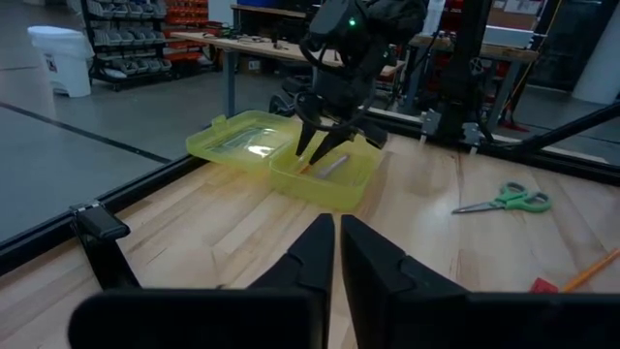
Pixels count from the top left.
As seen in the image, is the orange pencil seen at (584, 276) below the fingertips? Yes.
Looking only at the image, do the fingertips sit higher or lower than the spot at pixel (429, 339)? The fingertips are higher in the image.
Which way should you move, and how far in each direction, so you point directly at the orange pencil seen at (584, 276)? 30.2 cm right and 17.3 cm down should do it.
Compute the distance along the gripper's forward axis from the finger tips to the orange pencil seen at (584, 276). I'd say 20.1 cm.
